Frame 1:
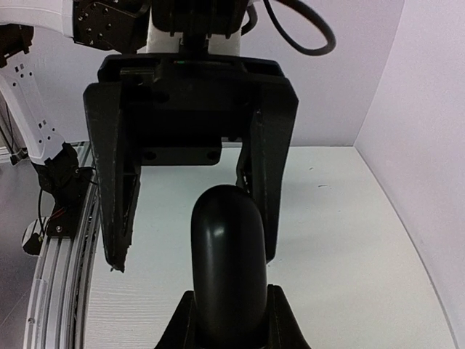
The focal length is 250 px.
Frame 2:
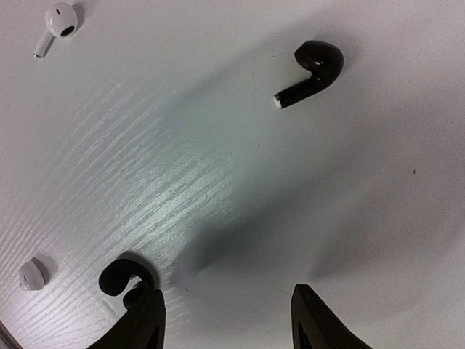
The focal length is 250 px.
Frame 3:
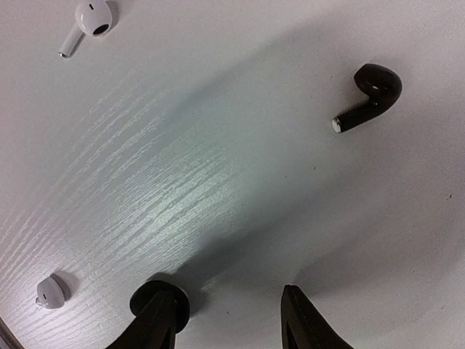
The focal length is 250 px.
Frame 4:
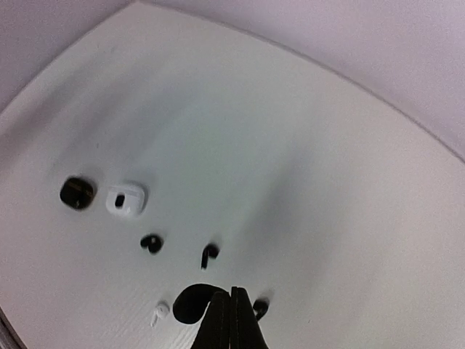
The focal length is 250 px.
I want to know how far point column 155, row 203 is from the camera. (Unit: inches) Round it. 13 in
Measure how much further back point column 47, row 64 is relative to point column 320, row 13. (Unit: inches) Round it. 5 in
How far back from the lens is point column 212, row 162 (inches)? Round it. 14 in
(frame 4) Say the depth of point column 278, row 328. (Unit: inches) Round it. 10 in
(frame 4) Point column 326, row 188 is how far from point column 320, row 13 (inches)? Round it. 12 in
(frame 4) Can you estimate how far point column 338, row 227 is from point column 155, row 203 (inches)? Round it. 10 in
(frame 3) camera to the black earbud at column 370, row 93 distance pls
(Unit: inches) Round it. 3 in
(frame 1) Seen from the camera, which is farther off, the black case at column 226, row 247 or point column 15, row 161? point column 15, row 161
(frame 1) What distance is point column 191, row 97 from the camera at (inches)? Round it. 5 in
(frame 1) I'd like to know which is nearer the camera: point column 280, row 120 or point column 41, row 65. point column 280, row 120
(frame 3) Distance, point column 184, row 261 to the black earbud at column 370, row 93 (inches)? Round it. 4 in
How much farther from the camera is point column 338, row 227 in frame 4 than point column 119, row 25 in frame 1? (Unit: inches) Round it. 6 in
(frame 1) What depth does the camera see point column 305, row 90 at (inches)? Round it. 23 in
